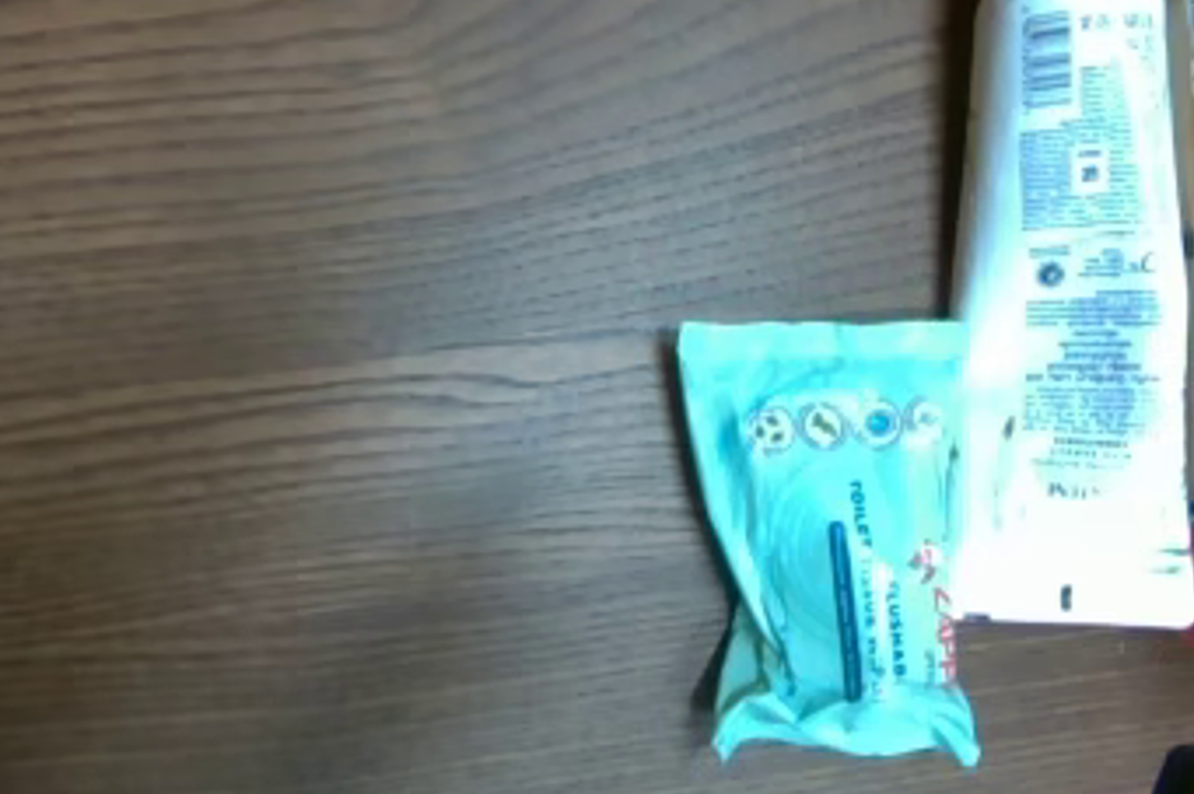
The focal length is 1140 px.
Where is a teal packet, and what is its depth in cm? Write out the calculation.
Pixel: (821, 400)
Opposite edges: (821, 325), (836, 748)
Apparent span = √((836 − 821)² + (748 − 325)²) = 423 px
Real span ≈ 12.0 cm
Distance from the camera = focal length × real span / apparent span = 1140 × 12.0 / 423 = 32.3 cm
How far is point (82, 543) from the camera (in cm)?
32.2
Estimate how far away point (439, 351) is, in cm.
33.4
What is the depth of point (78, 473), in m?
0.32
